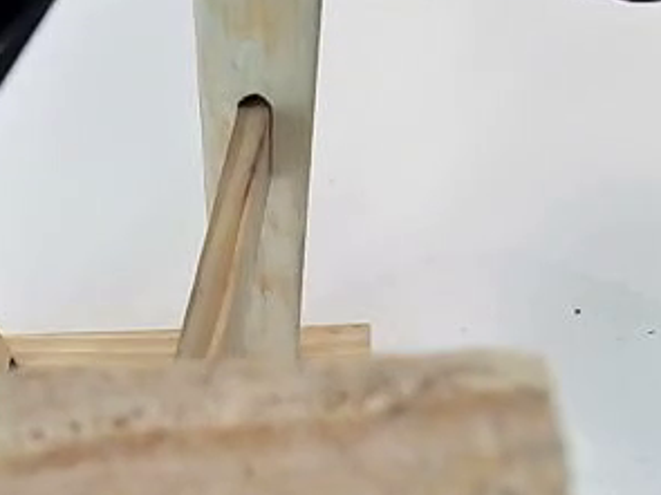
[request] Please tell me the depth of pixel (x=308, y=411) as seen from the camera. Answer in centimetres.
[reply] 6.0
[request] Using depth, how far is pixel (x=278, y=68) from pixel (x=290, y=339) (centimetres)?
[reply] 7.6
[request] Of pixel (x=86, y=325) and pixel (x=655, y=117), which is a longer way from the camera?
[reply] pixel (x=655, y=117)
